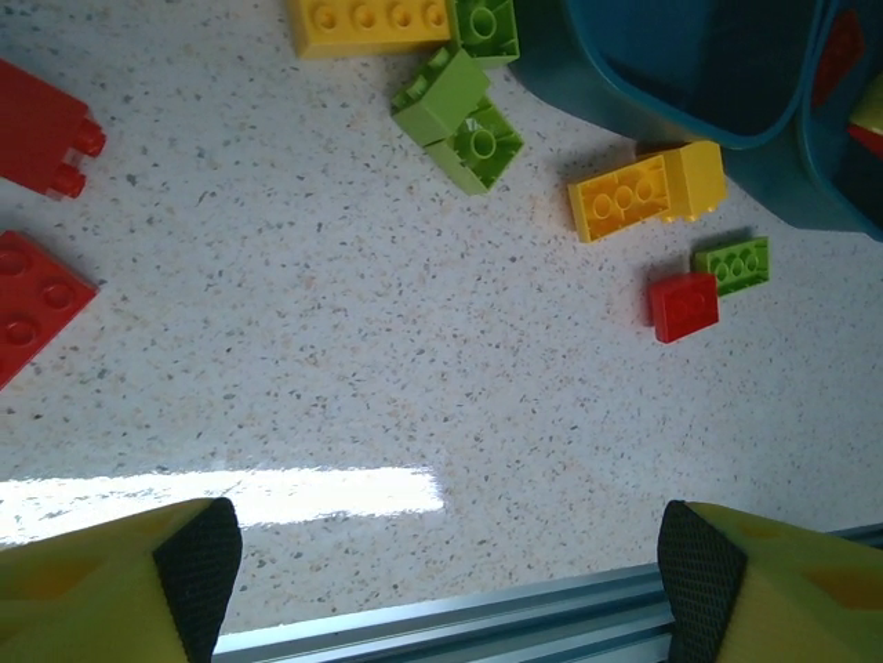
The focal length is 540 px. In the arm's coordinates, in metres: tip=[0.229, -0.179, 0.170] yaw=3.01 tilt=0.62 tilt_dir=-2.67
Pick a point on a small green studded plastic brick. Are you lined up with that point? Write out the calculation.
Small green studded plastic brick: at (740, 265)
Going straight down, the gripper lands at: (264, 365)
Gap right in the image ~ 0.305 m
Gap up in the image ~ 0.040 m
Image right, in the arm's axes = (cos(yaw), sin(yaw)) = (cos(3.01), sin(3.01)) = (-0.991, 0.131)
Image up, in the arm's axes = (-sin(yaw), cos(yaw)) = (-0.131, -0.991)
Move = gap right * image right + gap up * image up = 0.305 * (-0.991, 0.131) + 0.040 * (-0.131, -0.991) = (-0.307, 0.000) m
New position = tip + move = (0.229, -0.179) + (-0.307, 0.000) = (-0.078, -0.179) m
Distance to move = sqrt((-0.307)**2 + 0.000**2) = 0.307 m
Lined up (within 0.02 m)? 0.307 >= 0.02, so no
